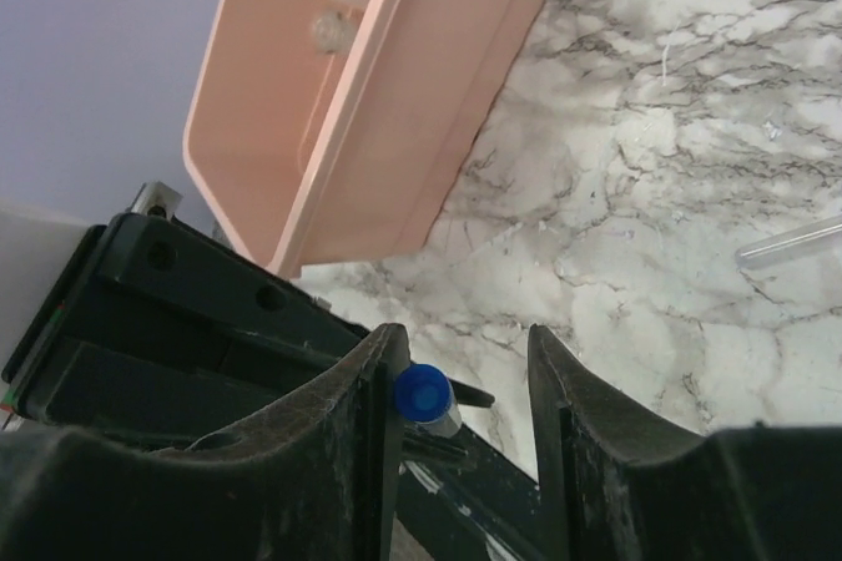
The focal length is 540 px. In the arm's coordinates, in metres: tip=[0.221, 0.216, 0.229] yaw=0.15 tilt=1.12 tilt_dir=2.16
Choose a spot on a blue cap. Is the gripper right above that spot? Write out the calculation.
Blue cap: pixel (423, 387)
Going straight down, the gripper lands at: (726, 318)
Error right in the picture ≈ 0.012 m, ignoring height (the point only appears left of the landing spot because of the viewpoint)
Error up in the picture ≈ -0.011 m
Picture right, in the arm's axes = (cos(yaw), sin(yaw)) = (cos(0.15), sin(0.15)) = (0.989, 0.149)
Picture up, in the arm's axes = (-sin(yaw), cos(yaw)) = (-0.149, 0.989)
Move = error right × picture right + error up × picture up = 0.012 × (0.989, 0.149) + (-0.011) × (-0.149, 0.989) = (0.014, -0.009) m
Target = tip + move = (0.221, 0.216) + (0.014, -0.009) = (0.235, 0.207) m
Length of the move = √(0.014² + (-0.009)²) = 0.017 m
Lined up (within 0.02 m)? 0.017 < 0.02, so yes
